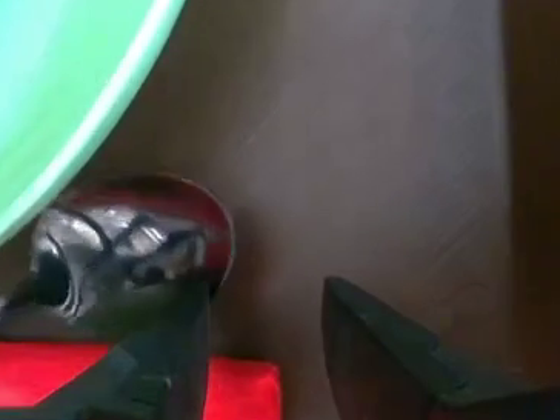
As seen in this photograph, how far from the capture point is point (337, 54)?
0.416 ft

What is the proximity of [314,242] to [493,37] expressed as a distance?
6.2cm

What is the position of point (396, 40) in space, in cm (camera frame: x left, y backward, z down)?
(-2.7, -12.4, -4.1)

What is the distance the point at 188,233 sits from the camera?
0.115 m

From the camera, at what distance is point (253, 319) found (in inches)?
4.90

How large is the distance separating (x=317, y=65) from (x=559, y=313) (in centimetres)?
7.7

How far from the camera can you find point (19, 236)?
138mm

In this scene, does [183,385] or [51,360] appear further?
[51,360]

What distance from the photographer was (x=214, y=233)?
0.388 ft

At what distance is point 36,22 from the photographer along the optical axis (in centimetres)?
13.9

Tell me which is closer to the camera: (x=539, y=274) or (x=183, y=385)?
(x=183, y=385)

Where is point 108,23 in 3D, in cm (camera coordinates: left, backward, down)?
(4.7, -13.2, -5.1)

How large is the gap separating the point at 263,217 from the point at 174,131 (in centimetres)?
3.4

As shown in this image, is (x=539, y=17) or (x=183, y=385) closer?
(x=183, y=385)

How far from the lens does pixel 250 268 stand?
0.412 ft

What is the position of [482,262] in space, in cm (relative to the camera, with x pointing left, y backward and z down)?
(-4.4, -11.6, 1.2)

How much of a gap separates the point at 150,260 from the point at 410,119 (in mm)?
69

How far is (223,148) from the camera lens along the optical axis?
13.0 centimetres

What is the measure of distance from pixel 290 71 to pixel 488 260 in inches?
2.53

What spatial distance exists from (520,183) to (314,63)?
5.5cm

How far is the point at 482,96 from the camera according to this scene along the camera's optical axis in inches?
4.72
